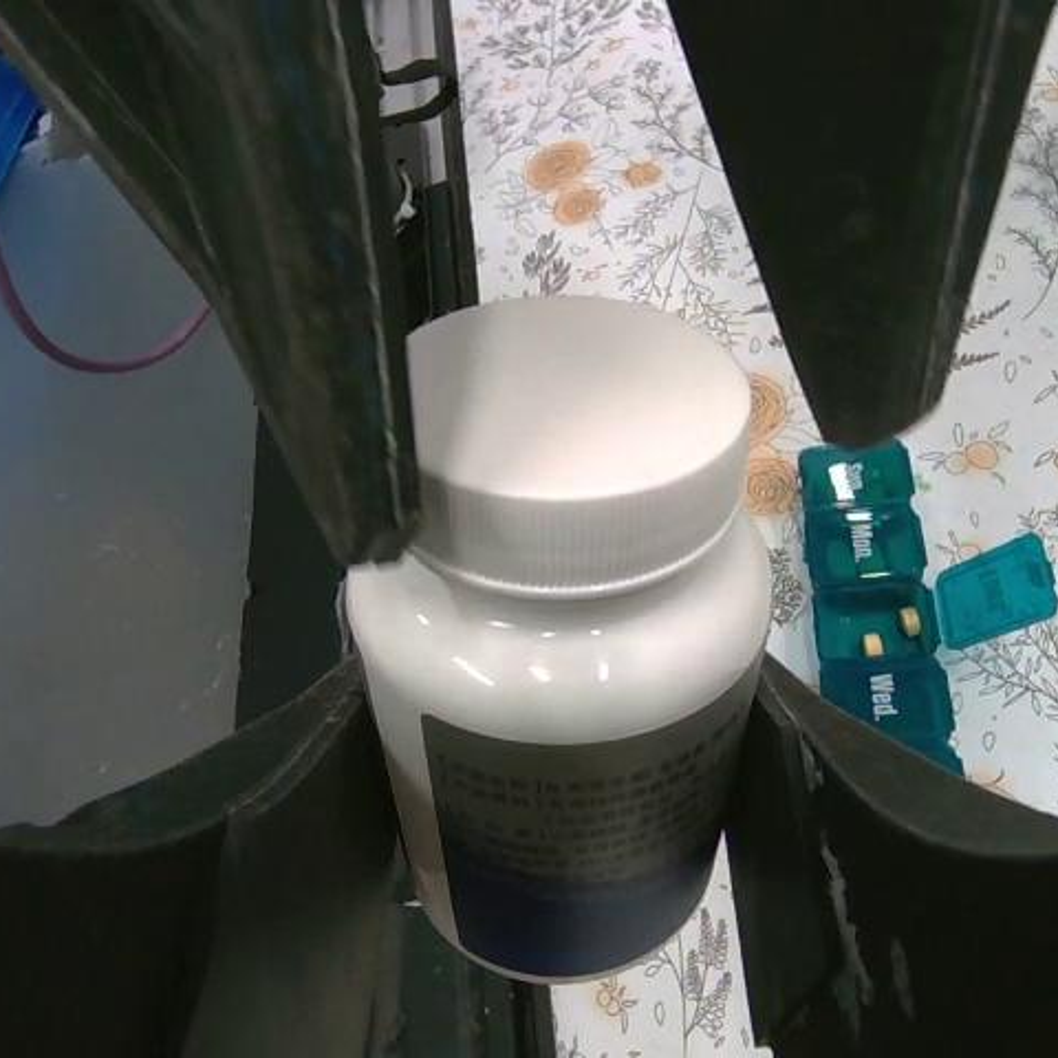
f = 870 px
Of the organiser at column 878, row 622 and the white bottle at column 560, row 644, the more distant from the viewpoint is the organiser.
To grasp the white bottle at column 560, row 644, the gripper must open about 4.6 cm.
